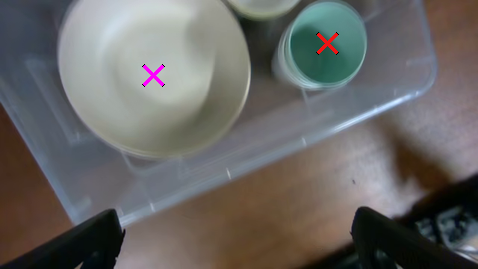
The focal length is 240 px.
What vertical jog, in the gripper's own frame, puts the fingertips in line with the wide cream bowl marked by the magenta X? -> Just 4 millimeters up.
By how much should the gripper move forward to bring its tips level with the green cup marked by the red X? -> About 238 millimeters.
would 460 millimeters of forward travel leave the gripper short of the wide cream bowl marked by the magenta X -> no
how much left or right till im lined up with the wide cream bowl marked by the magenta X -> 112 millimeters to the left to line up with the wide cream bowl marked by the magenta X.
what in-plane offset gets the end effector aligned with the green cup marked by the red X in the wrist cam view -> About 105 millimeters to the right and 43 millimeters up.
